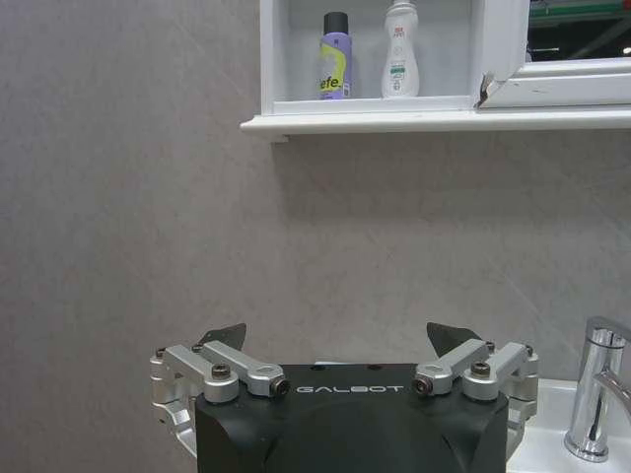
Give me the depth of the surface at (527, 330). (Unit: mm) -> 587 mm
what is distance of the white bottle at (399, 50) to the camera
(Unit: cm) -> 49.6 cm
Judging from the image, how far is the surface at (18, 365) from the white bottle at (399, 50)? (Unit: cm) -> 92.3 cm
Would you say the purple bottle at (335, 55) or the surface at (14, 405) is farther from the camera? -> the surface at (14, 405)
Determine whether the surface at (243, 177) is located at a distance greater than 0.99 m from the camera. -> no
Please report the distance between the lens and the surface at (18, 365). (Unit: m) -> 0.781 m
